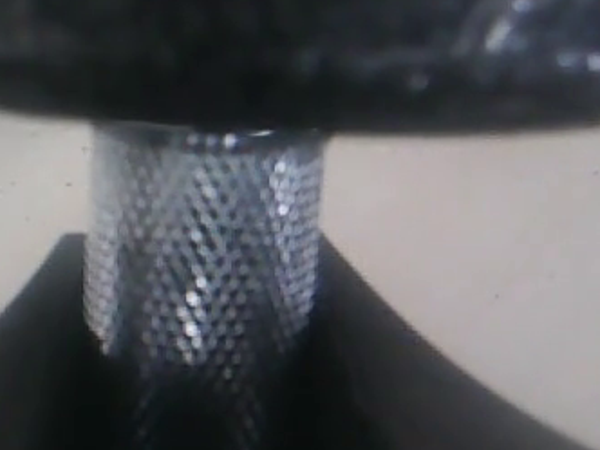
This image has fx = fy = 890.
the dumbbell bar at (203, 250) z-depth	93 mm
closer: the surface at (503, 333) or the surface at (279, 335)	the surface at (279, 335)
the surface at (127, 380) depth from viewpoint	98 mm
